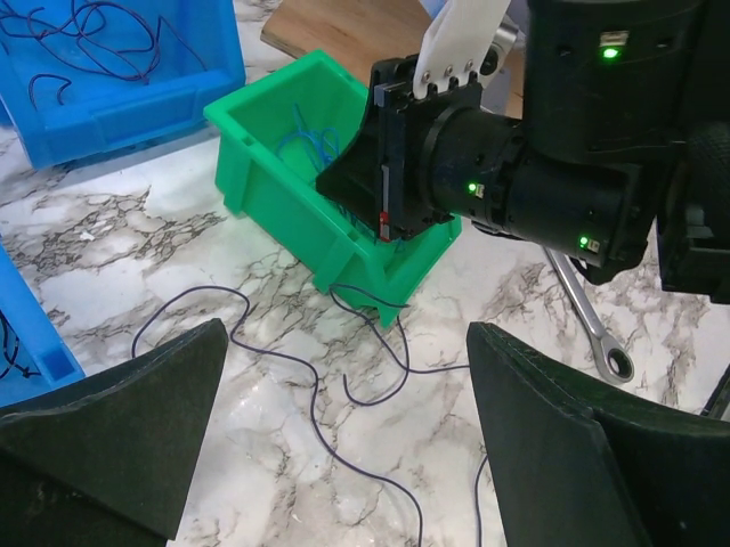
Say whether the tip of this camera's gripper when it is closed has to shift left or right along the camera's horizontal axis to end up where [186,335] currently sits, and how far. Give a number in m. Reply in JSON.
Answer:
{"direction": "left", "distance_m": 0.046}

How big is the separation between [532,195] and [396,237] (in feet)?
0.293

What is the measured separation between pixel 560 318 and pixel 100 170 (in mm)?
406

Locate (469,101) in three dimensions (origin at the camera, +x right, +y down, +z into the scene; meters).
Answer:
(0.057, -0.099, 0.249)

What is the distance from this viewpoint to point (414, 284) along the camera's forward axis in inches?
13.03

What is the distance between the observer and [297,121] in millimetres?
364

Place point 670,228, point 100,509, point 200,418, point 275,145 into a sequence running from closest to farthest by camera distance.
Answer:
point 100,509, point 200,418, point 670,228, point 275,145

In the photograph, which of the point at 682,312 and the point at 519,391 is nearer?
the point at 519,391

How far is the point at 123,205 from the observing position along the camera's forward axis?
312 mm

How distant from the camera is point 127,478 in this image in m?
0.088

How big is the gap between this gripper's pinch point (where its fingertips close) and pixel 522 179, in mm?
114

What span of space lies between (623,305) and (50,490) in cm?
50.8

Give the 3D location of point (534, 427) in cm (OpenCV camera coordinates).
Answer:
(3.5, 3.2, 9.4)

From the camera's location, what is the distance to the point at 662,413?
75 millimetres

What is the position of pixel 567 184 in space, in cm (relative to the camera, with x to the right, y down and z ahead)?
(8.6, -4.1, 19.2)

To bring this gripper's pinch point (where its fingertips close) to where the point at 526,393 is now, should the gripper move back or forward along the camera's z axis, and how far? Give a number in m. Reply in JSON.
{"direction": "back", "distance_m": 0.050}

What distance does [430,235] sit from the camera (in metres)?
0.344

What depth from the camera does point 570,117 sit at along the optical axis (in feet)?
0.525

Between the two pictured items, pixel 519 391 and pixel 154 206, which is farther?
pixel 154 206

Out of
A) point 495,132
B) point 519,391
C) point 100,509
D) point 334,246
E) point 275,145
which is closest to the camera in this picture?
point 100,509

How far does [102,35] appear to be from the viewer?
366 mm

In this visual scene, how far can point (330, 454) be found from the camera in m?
0.290

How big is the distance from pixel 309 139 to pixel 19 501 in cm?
36.1

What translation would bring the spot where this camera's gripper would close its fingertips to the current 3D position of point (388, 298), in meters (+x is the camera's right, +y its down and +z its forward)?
(0.020, -0.006, 0.154)

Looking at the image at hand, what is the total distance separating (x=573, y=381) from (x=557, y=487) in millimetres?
21

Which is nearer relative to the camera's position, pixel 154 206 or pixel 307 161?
pixel 154 206

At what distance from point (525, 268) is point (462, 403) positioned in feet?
0.531
